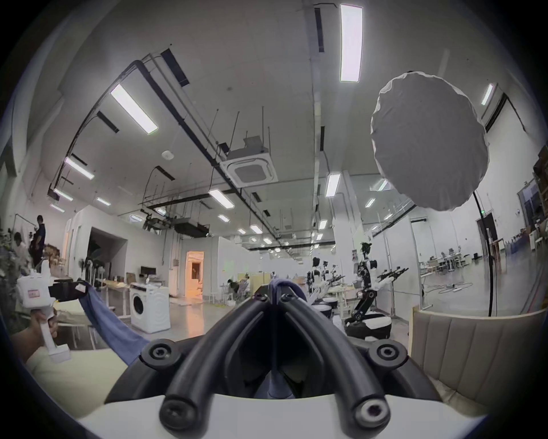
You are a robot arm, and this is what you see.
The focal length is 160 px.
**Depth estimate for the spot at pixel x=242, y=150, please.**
Looking through the camera, the spot at pixel x=242, y=150 is about 127.7 inches away.

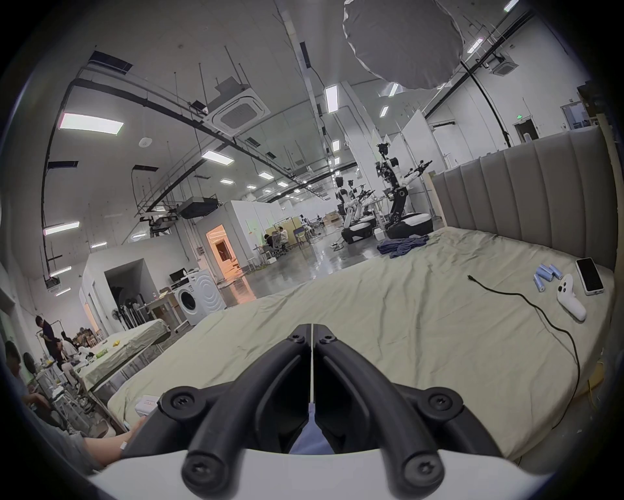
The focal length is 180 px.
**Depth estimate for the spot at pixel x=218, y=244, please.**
Looking through the camera, the spot at pixel x=218, y=244 is about 302.0 inches away.

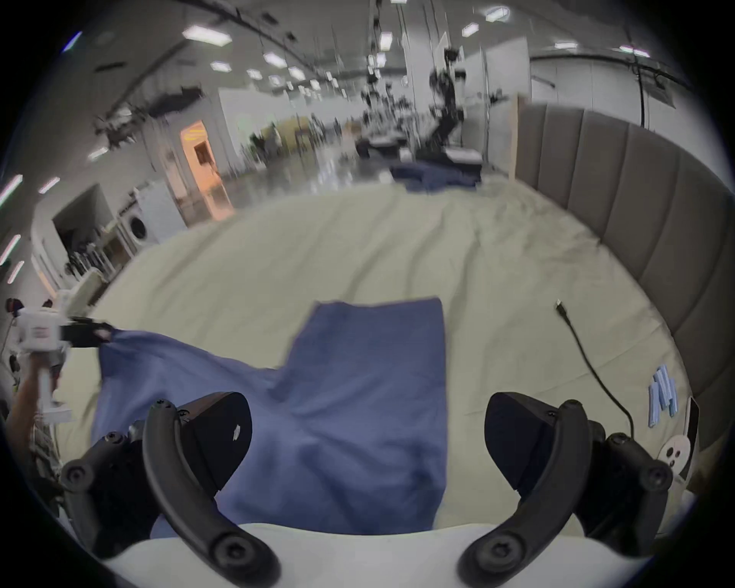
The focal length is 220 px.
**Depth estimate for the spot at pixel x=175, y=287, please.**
Looking through the camera, the spot at pixel x=175, y=287 is about 16.6 inches away.

